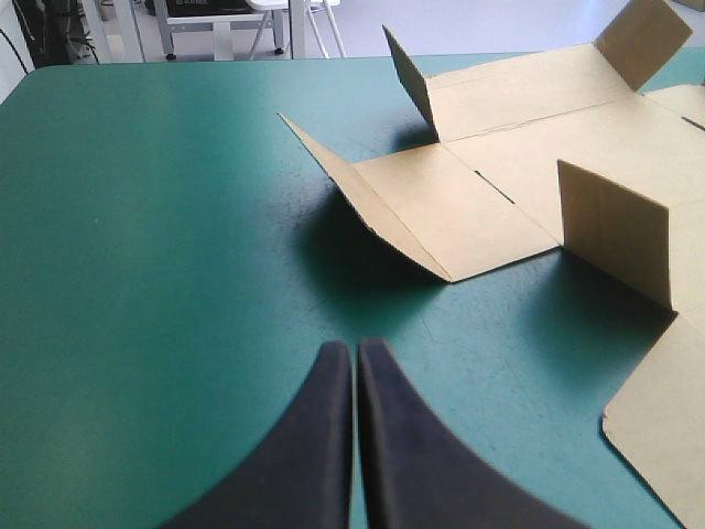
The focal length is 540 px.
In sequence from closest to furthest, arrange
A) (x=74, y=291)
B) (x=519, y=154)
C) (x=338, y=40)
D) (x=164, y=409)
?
(x=164, y=409), (x=74, y=291), (x=519, y=154), (x=338, y=40)

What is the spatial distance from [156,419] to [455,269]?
23.0 centimetres

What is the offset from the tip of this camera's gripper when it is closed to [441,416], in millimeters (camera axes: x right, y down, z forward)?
(52, 72, 197)

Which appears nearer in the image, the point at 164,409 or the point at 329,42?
the point at 164,409

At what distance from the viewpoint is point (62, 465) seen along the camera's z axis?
0.29m

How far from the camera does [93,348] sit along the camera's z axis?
1.158 ft

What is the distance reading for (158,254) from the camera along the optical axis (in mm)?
425

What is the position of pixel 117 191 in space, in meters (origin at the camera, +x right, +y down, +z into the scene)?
(-0.206, -0.041, 0.491)

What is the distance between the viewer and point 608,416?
31.9 cm

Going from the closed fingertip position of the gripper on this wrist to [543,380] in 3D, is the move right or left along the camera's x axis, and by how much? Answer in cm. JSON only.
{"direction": "right", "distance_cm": 11.9}

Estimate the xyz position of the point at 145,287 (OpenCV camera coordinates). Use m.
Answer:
(-0.146, 0.036, 0.396)

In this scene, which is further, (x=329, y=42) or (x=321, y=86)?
(x=329, y=42)

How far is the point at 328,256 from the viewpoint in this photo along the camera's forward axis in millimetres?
425

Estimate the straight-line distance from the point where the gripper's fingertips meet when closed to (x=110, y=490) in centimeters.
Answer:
22.6

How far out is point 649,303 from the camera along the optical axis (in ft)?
1.28

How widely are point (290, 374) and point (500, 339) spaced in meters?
0.14

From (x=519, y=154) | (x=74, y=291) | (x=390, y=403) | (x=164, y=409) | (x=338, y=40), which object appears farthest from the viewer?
(x=338, y=40)

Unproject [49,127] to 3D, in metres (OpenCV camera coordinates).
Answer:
(-0.315, -0.116, 0.580)

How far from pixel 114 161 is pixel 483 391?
0.40m

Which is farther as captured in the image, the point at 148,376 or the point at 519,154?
the point at 519,154

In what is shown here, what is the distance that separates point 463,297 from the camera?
1.287 ft

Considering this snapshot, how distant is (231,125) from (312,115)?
9.0cm

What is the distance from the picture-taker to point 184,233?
446mm

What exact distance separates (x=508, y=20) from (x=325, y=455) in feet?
10.16

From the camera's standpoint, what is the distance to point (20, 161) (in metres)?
0.53

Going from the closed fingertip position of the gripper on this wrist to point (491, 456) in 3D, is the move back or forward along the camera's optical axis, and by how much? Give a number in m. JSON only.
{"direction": "forward", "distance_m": 0.178}

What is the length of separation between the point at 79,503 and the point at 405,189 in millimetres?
341
